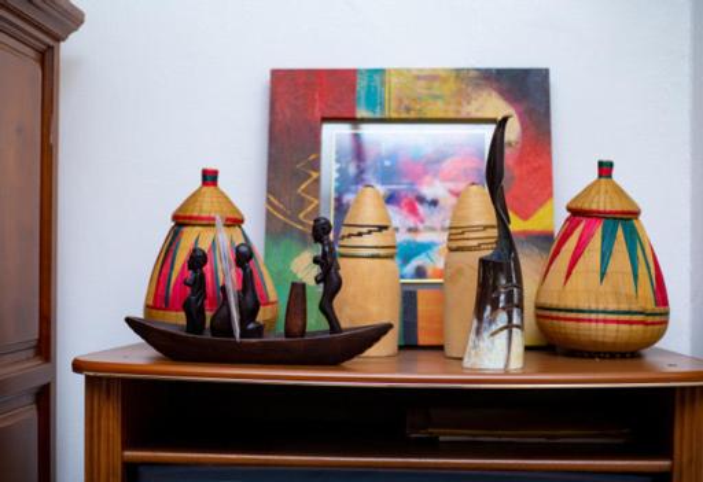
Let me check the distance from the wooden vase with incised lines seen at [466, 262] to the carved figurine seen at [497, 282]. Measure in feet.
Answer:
0.3
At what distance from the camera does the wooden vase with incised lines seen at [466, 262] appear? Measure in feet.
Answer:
5.9
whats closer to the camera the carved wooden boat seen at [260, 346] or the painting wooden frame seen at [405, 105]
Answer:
carved wooden boat
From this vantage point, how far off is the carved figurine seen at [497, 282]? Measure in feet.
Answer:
5.6
